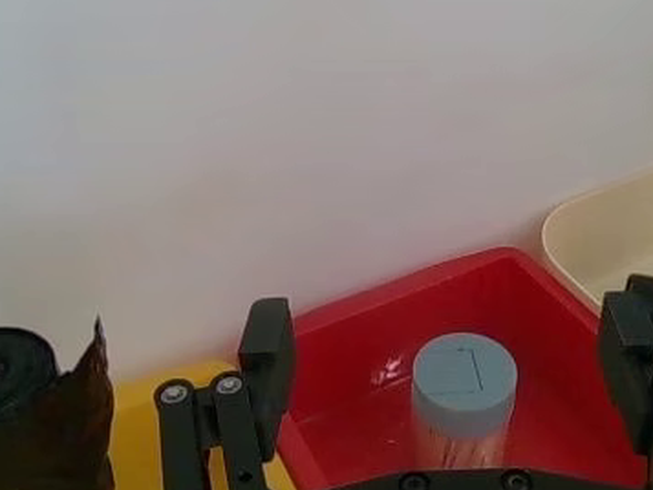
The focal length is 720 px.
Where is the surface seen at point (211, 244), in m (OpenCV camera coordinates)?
(-0.056, 0.000, 0.367)

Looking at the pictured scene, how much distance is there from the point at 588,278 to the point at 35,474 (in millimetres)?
373

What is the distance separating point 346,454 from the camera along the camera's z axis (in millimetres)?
410

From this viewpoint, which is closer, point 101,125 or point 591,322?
point 101,125

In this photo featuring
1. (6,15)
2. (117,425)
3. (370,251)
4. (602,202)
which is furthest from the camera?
(602,202)

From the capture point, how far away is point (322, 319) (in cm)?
40.7

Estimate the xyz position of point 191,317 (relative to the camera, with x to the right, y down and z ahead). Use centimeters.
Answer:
(-6.8, 3.7, 38.4)

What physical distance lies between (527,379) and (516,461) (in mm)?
61

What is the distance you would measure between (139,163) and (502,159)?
0.209 meters

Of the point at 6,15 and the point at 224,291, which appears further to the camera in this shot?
the point at 224,291

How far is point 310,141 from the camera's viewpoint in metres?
0.360

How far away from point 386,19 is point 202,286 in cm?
16.1

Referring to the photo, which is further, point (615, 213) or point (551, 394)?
point (615, 213)

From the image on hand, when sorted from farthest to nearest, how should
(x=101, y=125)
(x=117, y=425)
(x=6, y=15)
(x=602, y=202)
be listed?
1. (x=602, y=202)
2. (x=117, y=425)
3. (x=101, y=125)
4. (x=6, y=15)

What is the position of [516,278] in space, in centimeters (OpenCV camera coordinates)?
(11.8, 2.1, 43.5)

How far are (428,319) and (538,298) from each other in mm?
67

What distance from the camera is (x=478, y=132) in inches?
15.89

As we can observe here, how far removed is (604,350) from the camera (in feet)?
0.525

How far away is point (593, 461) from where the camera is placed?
0.388m

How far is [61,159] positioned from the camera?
313 millimetres

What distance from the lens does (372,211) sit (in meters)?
0.400

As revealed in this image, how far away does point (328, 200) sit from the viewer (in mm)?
383

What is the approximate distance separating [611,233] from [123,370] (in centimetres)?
33.0
